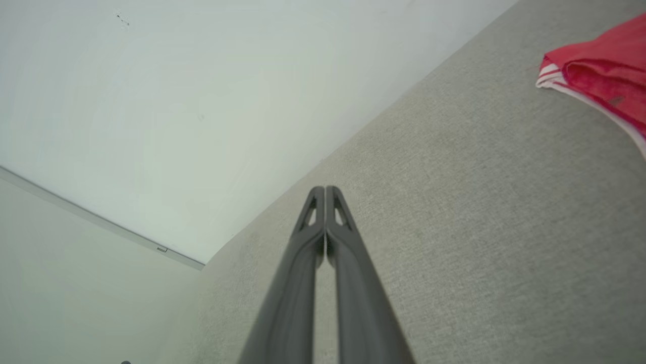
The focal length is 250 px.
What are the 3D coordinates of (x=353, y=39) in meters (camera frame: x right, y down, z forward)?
(0.071, -0.309, 0.545)

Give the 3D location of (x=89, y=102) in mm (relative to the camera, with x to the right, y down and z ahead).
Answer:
(-655, -212, 671)

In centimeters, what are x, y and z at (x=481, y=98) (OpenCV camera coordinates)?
(17.9, -8.9, 26.9)

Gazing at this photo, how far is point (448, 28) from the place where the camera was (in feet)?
1.708

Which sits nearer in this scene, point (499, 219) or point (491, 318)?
point (491, 318)

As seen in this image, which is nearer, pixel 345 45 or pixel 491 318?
pixel 491 318

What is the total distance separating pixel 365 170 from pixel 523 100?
0.621 feet

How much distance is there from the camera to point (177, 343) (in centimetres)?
50.2

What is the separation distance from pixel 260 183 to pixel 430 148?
0.616m

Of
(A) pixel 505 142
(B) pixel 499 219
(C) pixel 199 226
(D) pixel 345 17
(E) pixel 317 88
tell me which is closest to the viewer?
(B) pixel 499 219

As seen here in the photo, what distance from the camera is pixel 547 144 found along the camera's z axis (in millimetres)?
187

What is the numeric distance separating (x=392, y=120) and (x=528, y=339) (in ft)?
1.057

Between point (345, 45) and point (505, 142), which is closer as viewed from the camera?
point (505, 142)

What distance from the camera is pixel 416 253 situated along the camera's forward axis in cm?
21.5

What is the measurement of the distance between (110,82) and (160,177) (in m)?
0.314

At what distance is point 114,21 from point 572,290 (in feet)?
2.836

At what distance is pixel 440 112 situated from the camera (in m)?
0.307

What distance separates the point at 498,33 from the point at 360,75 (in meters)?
0.305

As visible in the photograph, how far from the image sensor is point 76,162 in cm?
79.9

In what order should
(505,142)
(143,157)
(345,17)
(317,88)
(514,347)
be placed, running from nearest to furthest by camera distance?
(514,347) < (505,142) < (345,17) < (317,88) < (143,157)

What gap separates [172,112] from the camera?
2.227 ft

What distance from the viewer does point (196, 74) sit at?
2.010ft

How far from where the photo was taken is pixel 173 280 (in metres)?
1.021
